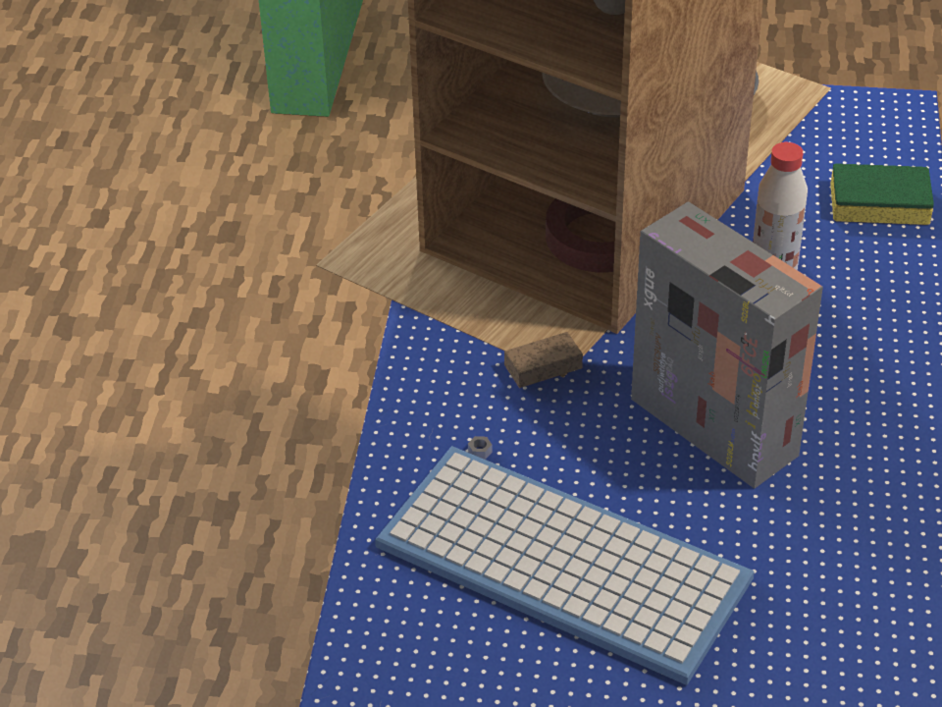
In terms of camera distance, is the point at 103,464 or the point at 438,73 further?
the point at 103,464

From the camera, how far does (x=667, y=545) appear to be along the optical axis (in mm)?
1666

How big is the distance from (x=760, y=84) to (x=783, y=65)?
1.691 meters

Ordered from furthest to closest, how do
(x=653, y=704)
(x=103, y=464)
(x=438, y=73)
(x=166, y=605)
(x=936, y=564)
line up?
(x=103, y=464), (x=166, y=605), (x=438, y=73), (x=936, y=564), (x=653, y=704)

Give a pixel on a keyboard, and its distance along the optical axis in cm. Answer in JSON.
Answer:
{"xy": [568, 563], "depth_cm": 165.7}

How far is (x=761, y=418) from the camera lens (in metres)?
1.674

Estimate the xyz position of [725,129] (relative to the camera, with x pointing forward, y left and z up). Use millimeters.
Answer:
(1929, -254, 224)

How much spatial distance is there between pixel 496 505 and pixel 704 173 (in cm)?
43.5

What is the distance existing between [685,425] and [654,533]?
133 millimetres

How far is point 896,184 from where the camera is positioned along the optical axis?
2.005 m

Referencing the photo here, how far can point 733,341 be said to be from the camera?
5.420ft

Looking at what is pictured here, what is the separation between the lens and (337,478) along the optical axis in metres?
3.034

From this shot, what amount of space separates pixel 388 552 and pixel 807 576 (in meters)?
0.362

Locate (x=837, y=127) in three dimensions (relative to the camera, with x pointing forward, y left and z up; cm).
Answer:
(212.4, -40.3, 24.9)

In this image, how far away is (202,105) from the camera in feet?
12.348

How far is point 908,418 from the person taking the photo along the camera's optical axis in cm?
179.6

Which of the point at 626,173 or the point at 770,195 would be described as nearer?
the point at 626,173

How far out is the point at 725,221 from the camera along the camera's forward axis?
201.0 cm
